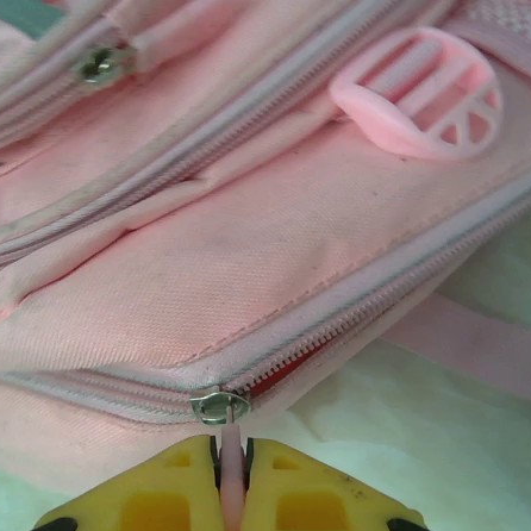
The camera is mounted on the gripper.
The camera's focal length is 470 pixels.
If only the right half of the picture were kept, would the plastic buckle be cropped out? No.
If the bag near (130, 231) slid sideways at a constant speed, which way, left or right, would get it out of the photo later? Right.
